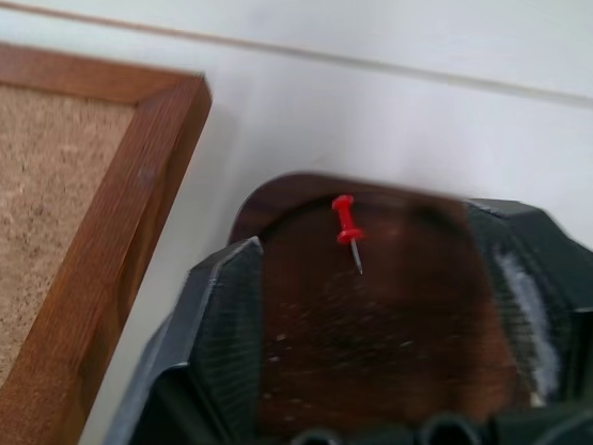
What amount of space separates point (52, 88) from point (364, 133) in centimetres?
11.6

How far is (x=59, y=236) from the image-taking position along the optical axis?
0.13 meters

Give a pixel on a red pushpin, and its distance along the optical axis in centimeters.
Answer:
[346, 226], 13.6 centimeters

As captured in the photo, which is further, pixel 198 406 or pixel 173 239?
pixel 173 239

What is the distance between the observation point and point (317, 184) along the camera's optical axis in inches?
5.69

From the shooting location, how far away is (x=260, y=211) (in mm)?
138

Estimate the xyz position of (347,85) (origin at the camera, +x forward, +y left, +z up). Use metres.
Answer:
(0.172, -0.021, 0.057)

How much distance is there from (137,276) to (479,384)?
107mm

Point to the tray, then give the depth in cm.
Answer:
[364, 326], 12.4 cm

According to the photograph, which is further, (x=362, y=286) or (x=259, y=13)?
(x=259, y=13)

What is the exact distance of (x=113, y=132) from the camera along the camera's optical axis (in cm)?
14.6

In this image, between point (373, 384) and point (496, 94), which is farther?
point (496, 94)

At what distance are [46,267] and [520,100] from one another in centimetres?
18.8

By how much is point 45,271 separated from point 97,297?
1.9cm

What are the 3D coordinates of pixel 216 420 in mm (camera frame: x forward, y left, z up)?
(68, 13, -32)

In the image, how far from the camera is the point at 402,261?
0.13 meters

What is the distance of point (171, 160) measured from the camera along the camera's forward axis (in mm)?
144

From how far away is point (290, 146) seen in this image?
0.16 meters

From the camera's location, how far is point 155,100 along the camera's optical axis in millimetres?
150
